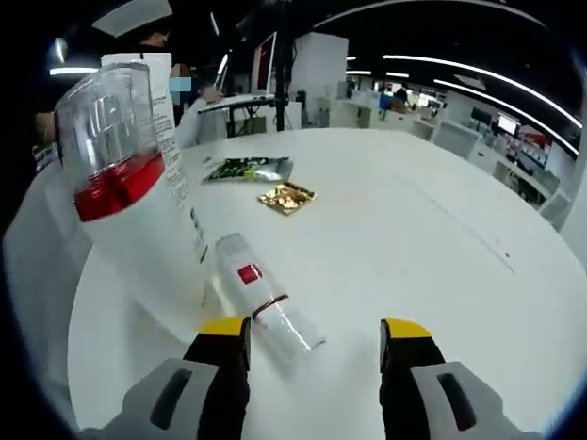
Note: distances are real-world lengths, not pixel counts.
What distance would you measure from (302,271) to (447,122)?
1640mm

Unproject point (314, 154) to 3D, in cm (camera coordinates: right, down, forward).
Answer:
(4.6, -14.9, 43.8)

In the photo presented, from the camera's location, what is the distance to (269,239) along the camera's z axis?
0.210 metres

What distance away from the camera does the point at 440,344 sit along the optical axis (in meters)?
0.104

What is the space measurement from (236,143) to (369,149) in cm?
38.0

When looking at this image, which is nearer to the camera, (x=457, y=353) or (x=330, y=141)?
(x=457, y=353)

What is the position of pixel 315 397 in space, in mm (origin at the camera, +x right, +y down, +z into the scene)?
(11, 112, 89)

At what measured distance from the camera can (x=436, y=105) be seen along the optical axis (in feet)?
11.529

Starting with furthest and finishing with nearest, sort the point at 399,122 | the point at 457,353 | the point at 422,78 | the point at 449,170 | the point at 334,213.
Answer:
the point at 422,78 → the point at 399,122 → the point at 449,170 → the point at 334,213 → the point at 457,353

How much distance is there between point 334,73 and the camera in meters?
3.615

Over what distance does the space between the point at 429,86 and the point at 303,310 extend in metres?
5.944

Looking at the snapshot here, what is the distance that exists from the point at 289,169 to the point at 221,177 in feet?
0.408

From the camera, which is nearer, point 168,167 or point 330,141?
point 168,167

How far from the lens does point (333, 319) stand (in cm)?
13.7

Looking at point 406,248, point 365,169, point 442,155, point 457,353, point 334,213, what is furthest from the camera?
point 442,155

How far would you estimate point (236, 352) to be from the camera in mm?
68

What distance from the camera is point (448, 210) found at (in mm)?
263

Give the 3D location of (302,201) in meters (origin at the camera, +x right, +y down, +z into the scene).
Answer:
(0.013, -0.025, 0.268)

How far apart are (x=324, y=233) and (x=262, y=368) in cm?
15.2

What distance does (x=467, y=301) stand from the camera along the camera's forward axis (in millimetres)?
129

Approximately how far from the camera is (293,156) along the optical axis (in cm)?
42.3

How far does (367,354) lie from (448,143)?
1.752 metres

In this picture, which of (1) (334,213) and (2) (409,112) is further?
(2) (409,112)
